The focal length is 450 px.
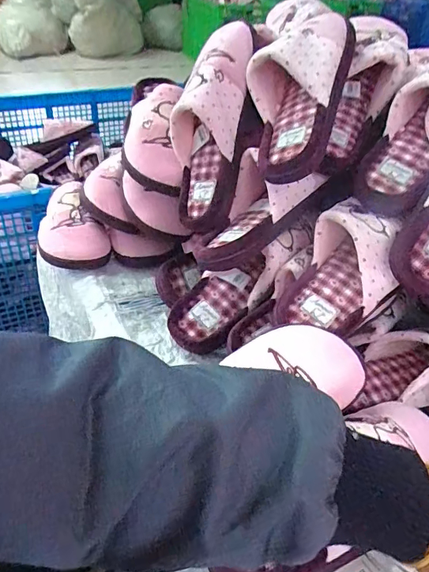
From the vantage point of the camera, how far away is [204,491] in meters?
0.237

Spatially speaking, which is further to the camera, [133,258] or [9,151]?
[9,151]

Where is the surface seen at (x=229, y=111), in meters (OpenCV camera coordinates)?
(0.017, -0.198, 0.513)

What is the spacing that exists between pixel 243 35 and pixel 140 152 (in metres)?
0.178

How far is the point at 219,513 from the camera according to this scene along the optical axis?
0.779 feet

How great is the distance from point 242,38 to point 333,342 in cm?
34.4

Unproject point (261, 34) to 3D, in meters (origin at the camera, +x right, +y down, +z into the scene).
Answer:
(0.065, -0.345, 0.623)

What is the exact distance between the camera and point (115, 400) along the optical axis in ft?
0.787

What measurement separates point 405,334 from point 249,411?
1.025 feet

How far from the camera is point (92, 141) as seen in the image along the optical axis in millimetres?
1315

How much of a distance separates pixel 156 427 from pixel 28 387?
6.5 cm

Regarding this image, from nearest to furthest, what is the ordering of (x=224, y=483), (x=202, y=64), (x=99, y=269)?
(x=224, y=483) < (x=202, y=64) < (x=99, y=269)

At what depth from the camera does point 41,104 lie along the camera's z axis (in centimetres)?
131.8

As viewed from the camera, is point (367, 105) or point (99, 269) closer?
point (367, 105)

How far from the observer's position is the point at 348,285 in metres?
0.475

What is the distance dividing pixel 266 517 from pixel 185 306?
0.323 metres

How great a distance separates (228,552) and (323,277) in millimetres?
304

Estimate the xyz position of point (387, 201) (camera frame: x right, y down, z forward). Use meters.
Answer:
(0.184, -0.090, 0.482)

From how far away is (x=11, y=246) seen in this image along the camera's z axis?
867 mm

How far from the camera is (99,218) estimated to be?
2.113 feet

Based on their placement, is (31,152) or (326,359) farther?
(31,152)

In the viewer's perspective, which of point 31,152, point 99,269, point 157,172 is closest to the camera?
point 157,172

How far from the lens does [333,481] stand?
0.249 metres
